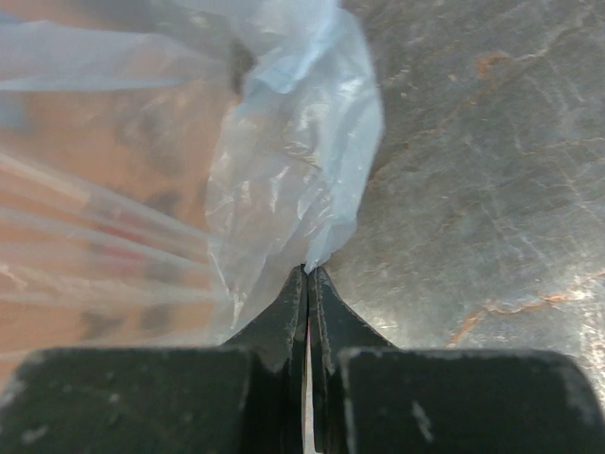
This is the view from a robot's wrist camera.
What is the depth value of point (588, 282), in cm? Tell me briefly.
Judging by eye, point (588, 282) is 22.3 cm from the camera.
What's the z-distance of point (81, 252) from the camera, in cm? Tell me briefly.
The range from the camera to point (81, 252) is 31.1 cm.
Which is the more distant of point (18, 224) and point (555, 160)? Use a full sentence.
Between point (18, 224) and point (555, 160), the greater distance from the camera belongs to point (18, 224).
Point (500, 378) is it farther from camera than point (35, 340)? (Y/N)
N
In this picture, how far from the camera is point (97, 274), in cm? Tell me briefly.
Judging by eye, point (97, 274) is 31.3 cm from the camera.
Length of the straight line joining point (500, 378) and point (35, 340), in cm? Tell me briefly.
The estimated distance from point (35, 340) to point (500, 378) is 34.8 cm.
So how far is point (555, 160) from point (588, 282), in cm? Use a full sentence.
The actual distance between point (555, 160) and point (588, 282) is close to 7.2 cm.
